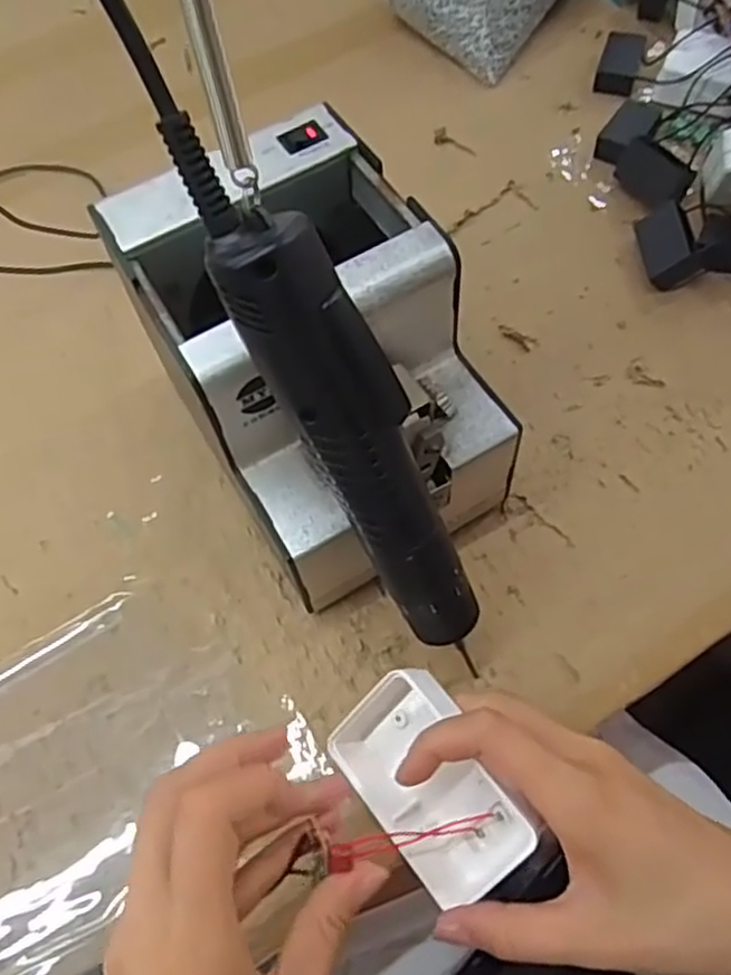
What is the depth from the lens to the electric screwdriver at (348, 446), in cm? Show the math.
Opposite edges: (230, 231), (475, 670)
Physical span across the line of sight ~ 19.7 cm
Apparent span = sqrt((475 - 230)**2 + (670 - 231)**2) = 503 px
Focal length ~ 760 px
Depth = focal length * physical span / apparent span = 760 * 19.7 / 503 = 29.8 cm
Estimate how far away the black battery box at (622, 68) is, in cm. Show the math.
Opposite edges: (631, 32), (611, 95)
Physical span across the line of sight ~ 4.9 cm
Apparent span = sqrt((631 - 611)**2 + (95 - 32)**2) = 66 px
Depth = focal length * physical span / apparent span = 760 * 4.9 / 66 = 56.4 cm
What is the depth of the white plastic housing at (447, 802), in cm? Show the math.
Opposite edges: (367, 694), (504, 879)
Physical span across the line of sight ~ 10.2 cm
Apparent span = sqrt((504 - 367)**2 + (879 - 694)**2) = 230 px
Depth = focal length * physical span / apparent span = 760 * 10.2 / 230 = 33.7 cm
